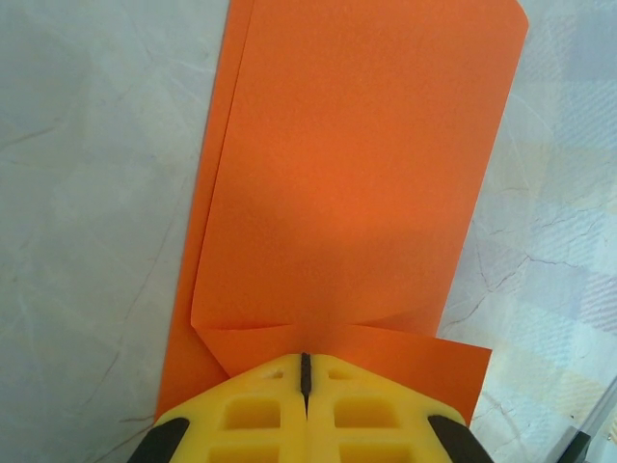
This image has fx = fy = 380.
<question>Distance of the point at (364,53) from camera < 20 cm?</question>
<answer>yes</answer>
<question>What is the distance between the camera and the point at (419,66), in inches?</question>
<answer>3.7 in or so.</answer>
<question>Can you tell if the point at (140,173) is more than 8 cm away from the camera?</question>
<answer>no</answer>
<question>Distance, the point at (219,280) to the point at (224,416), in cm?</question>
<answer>roughly 2.4 cm</answer>
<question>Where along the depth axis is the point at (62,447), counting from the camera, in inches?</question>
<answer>Depth: 2.5 in.</answer>
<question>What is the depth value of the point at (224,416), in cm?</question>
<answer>6.7 cm.</answer>
